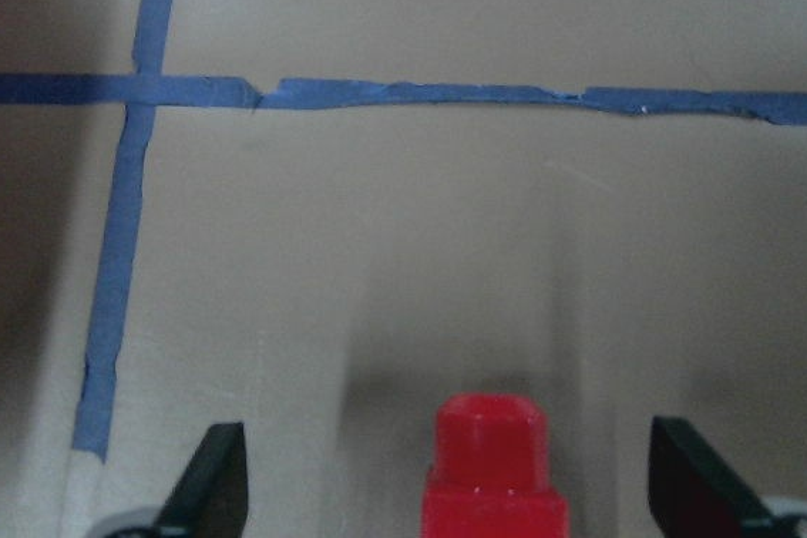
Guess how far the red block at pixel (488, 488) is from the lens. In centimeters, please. 14.5 centimeters.
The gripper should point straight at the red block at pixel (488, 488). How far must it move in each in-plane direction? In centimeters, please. Right 0.9 centimeters, then down 0.5 centimeters.
